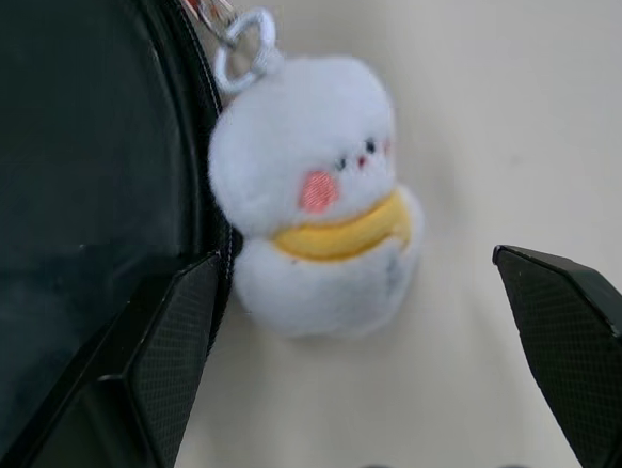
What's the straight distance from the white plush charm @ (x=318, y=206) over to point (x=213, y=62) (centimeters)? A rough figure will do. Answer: That's roughly 5 cm.
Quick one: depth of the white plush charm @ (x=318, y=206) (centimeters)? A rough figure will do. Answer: Close to 9 cm.
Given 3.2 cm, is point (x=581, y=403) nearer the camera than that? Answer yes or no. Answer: No.
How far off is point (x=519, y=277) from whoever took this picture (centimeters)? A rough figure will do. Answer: It's roughly 9 cm from the lens.
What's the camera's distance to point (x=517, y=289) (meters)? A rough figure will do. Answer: Depth: 0.09 m.
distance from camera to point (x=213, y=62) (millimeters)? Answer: It's 107 mm away.
